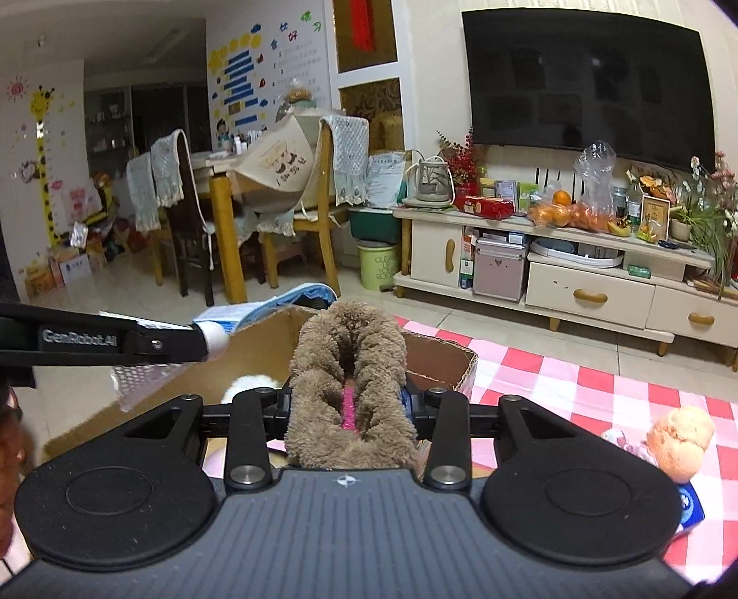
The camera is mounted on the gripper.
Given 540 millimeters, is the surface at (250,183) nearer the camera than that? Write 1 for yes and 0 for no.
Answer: 0
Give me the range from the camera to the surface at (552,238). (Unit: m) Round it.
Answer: 1.03 meters.
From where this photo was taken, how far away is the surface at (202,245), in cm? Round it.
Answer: 140 centimeters.
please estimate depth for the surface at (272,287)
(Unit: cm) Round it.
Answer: 167 centimeters.
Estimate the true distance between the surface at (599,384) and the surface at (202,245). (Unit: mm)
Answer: 1501 millimeters.
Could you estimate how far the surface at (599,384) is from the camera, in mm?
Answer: 308 millimeters.
